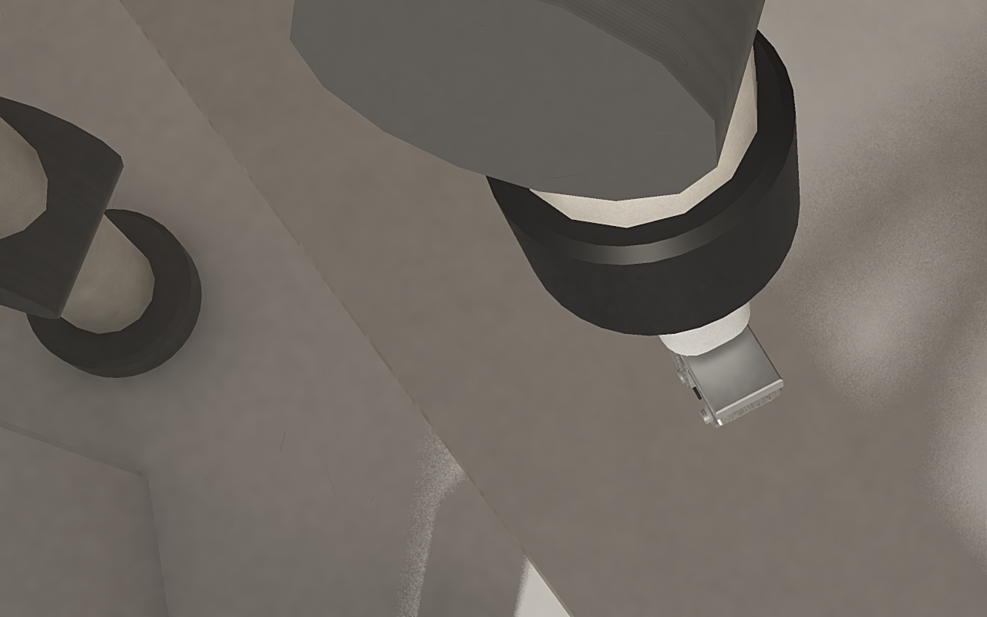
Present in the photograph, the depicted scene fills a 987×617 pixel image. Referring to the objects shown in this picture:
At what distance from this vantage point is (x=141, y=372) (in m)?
0.695

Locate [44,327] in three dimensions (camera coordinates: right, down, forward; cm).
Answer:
(-26.1, 1.1, 67.1)

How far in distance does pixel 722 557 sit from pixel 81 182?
3.384 ft

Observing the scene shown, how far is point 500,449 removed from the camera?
1406mm

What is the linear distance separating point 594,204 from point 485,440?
46.30 inches

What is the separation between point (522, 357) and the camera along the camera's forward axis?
1.434 metres

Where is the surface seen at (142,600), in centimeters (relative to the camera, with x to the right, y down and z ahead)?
(-18.9, 15.7, 62.1)

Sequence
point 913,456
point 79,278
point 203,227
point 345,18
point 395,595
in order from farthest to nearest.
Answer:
point 913,456 → point 203,227 → point 395,595 → point 79,278 → point 345,18

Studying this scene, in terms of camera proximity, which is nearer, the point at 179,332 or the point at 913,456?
the point at 179,332

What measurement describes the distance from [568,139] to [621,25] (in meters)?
0.040

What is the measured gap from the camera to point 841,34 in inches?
60.88

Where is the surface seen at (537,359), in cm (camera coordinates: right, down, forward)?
(5.4, 6.3, 143.4)

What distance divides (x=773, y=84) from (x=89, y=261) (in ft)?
1.362

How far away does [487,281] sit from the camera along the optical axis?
57.34 inches

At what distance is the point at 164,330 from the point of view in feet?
2.203

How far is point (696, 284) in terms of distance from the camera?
0.266 m

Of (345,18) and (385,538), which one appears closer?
(345,18)

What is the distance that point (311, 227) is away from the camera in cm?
147.0

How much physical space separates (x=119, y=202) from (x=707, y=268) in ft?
1.801

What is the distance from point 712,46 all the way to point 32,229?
16.32 inches

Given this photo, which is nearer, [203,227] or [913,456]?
[203,227]

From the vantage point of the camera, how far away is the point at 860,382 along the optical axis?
1433 millimetres

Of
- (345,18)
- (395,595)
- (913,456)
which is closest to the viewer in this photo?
(345,18)
